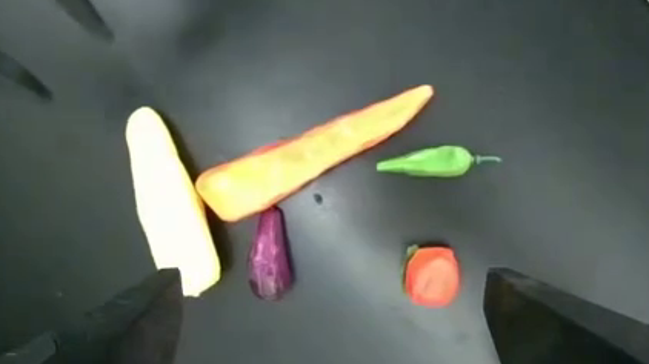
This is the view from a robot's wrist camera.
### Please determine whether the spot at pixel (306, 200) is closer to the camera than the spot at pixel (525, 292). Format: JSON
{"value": false}

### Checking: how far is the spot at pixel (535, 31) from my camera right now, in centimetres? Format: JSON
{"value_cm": 29.0}

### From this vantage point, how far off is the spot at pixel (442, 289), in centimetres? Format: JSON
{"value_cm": 27.6}

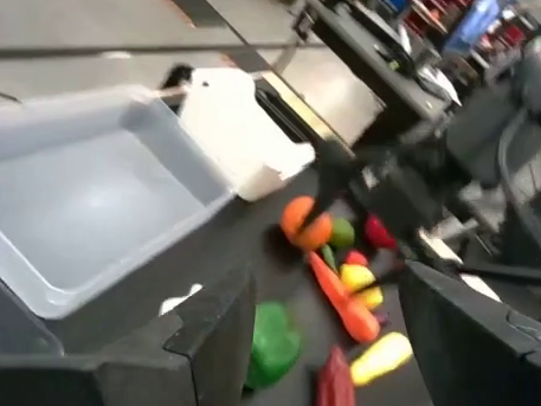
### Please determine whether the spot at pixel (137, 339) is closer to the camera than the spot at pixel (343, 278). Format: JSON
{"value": true}

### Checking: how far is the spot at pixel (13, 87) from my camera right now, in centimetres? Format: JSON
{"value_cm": 161.1}

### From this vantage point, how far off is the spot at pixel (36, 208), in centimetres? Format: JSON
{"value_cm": 39.1}

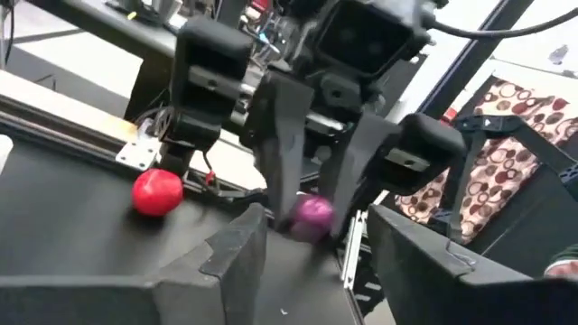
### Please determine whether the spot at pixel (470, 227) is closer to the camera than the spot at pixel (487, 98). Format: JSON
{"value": true}

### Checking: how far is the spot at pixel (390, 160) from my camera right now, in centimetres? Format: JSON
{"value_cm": 20.9}

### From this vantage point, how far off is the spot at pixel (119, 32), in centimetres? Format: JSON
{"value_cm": 69.5}

